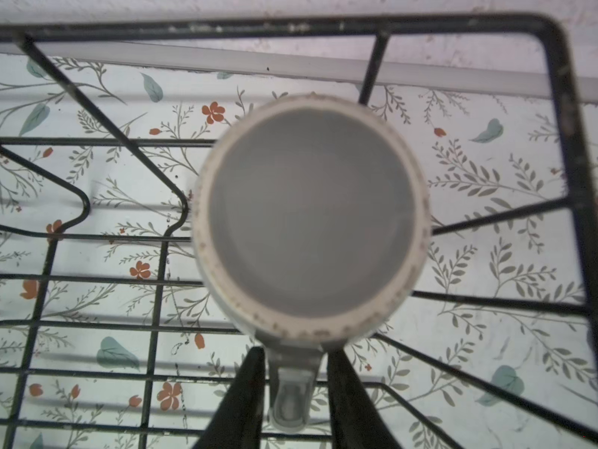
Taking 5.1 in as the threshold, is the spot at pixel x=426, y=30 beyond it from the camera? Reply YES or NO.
NO
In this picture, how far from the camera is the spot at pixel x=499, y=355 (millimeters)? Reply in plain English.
The range from the camera to the spot at pixel x=499, y=355 is 169 mm.
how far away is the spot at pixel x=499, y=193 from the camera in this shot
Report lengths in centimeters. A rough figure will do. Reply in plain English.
From the lens, the spot at pixel x=499, y=193 is about 19 cm away.
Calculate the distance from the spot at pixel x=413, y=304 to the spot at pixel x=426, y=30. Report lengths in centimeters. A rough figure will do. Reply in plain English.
distance from the spot at pixel x=413, y=304 to the spot at pixel x=426, y=30 is roughly 15 cm
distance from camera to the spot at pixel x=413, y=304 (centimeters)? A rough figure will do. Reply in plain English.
In camera coordinates, the spot at pixel x=413, y=304 has a depth of 18 cm.
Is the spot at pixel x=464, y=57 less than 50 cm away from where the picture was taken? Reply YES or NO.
YES
